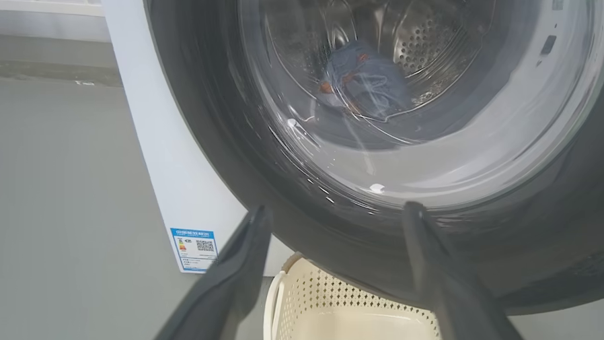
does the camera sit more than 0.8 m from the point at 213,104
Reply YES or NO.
NO
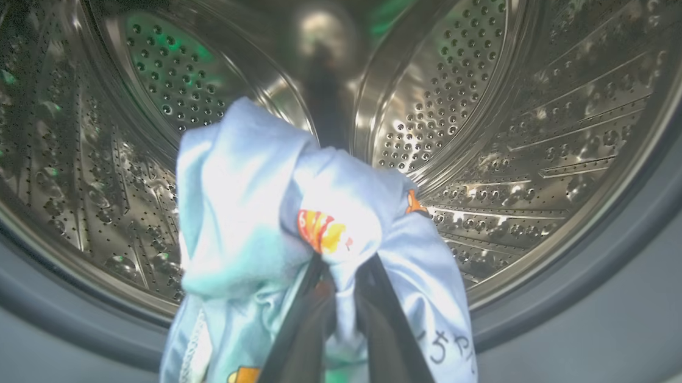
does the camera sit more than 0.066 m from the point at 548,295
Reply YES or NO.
YES
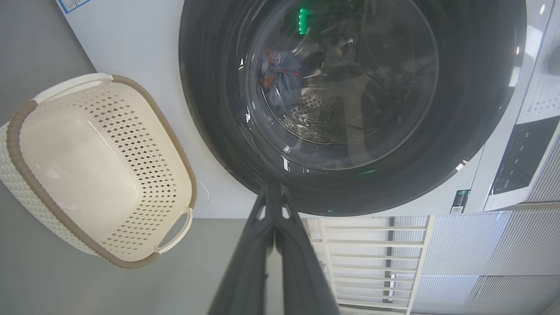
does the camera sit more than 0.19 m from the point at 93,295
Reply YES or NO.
YES
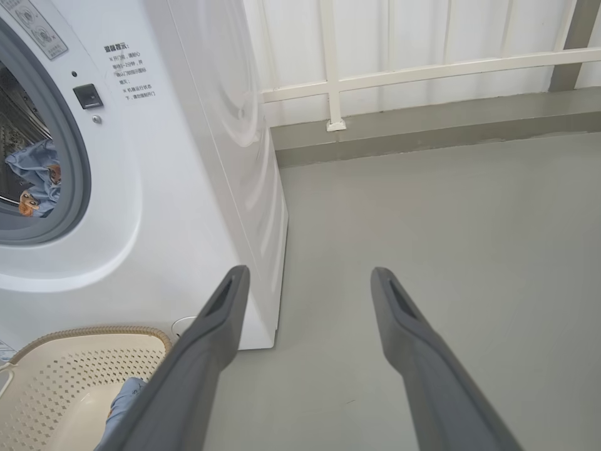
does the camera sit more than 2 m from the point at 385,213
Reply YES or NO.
NO
